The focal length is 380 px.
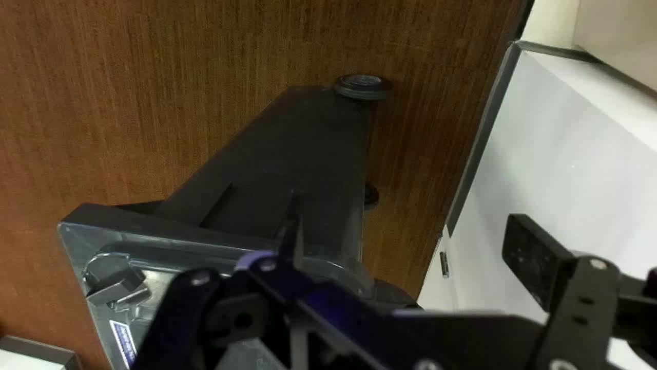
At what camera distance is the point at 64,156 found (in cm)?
208.5

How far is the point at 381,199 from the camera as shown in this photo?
171.0 centimetres

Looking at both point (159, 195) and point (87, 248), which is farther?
point (159, 195)

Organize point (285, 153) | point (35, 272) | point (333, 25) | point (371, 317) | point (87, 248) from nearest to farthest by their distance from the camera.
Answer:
point (371, 317)
point (87, 248)
point (285, 153)
point (333, 25)
point (35, 272)

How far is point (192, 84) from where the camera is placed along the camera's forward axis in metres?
1.684

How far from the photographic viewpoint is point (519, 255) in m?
0.150

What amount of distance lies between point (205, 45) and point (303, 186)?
1.109 m

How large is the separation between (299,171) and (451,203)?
1.043 m

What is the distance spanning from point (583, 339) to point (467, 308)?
117.8 cm

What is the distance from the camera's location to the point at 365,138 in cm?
112.2

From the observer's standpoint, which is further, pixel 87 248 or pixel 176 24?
pixel 176 24

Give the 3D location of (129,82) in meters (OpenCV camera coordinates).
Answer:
(-0.952, -0.487, 1.772)

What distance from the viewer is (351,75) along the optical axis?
1.493 meters

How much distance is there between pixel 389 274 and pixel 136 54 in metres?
1.554

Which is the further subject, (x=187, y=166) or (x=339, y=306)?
(x=187, y=166)

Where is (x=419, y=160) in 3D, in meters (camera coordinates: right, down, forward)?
(0.373, -0.113, 1.601)

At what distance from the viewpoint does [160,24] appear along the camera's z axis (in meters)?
1.581

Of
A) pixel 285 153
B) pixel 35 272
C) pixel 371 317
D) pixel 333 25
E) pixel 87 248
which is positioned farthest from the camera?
pixel 35 272

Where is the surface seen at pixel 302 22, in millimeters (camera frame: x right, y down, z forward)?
(-112, -623, 1429)

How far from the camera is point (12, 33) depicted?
176.5 cm

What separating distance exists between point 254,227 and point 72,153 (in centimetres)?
195.7

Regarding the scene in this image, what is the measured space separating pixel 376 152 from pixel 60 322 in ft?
9.232

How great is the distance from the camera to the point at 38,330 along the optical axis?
9.696ft
